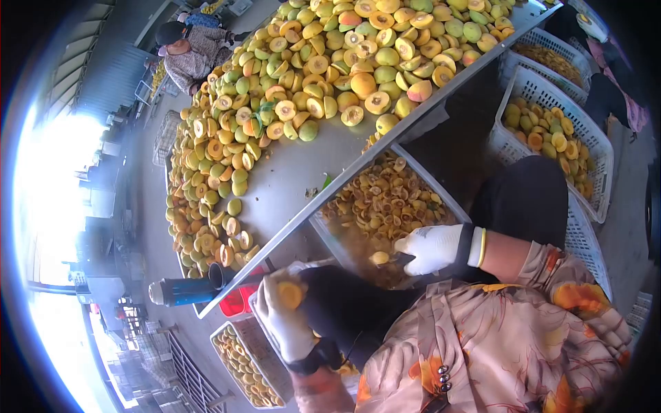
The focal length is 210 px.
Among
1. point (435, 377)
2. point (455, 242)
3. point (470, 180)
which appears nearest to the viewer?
point (435, 377)

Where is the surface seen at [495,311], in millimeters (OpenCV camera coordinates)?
(185, 117, 184)

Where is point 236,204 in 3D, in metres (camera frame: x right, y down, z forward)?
(-0.342, -0.030, 0.641)

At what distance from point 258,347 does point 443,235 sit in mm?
1014

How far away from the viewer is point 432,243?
31.2cm

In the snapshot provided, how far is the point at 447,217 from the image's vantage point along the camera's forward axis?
0.557 m

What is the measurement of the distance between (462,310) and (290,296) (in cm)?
28.0

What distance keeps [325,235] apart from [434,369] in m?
0.524

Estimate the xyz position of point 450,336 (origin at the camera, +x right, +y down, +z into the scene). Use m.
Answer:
(0.135, 0.151, 0.201)

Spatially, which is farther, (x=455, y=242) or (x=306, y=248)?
(x=306, y=248)

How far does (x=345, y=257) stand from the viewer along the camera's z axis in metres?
0.634

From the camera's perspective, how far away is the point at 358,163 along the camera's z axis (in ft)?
1.410

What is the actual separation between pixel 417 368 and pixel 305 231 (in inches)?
33.59

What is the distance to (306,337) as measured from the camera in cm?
31.7

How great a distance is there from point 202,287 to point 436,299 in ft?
2.268

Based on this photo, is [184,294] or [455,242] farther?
[184,294]

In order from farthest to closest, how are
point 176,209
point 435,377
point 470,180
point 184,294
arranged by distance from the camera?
point 176,209
point 470,180
point 184,294
point 435,377

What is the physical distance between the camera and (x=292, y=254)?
1.035 metres

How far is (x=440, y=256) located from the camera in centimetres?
30.1

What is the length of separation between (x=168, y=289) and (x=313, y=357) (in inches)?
21.08

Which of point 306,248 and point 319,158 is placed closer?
point 319,158

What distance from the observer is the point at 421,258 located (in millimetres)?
327

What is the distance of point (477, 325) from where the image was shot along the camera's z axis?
18.6 cm
